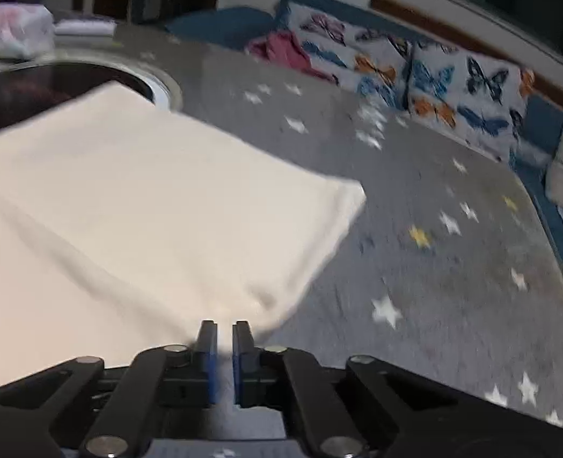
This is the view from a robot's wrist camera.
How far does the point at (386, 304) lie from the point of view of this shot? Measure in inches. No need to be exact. 10in
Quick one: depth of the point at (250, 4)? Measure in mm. 1871mm
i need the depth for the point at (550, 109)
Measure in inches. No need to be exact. 63in
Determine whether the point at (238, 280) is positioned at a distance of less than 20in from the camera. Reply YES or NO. YES
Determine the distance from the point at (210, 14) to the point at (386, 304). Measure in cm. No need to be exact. 145cm
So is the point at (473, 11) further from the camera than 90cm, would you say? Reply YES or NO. YES
